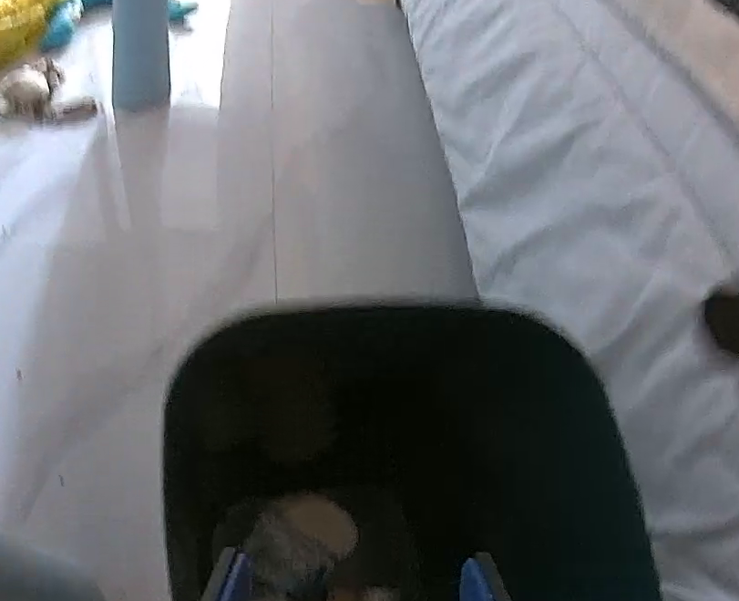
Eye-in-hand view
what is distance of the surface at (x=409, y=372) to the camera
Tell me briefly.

From the viewpoint of this photo, the surface at (x=409, y=372) is 32 cm away.

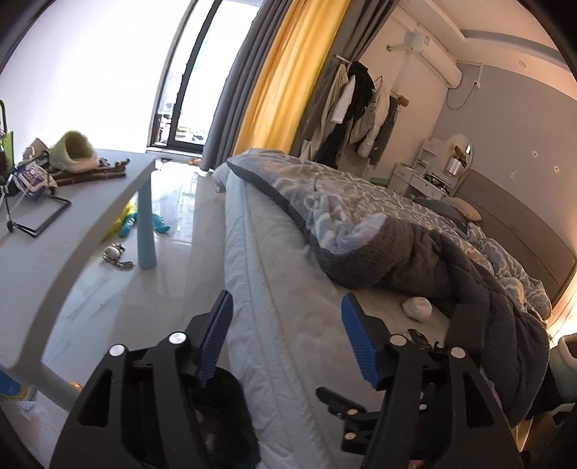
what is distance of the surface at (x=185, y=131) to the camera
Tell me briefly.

From the viewpoint of this photo, the surface at (x=185, y=131) is 186 cm away.

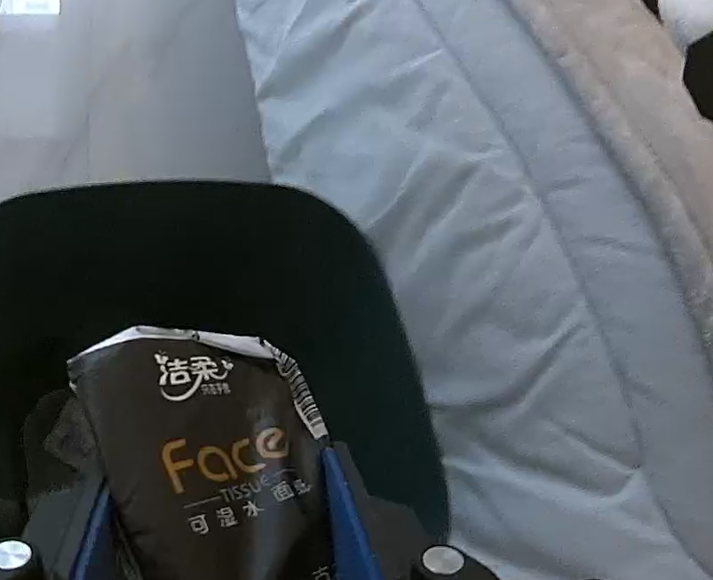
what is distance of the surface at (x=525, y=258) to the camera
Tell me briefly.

From the viewpoint of this photo, the surface at (x=525, y=258) is 22 cm away.

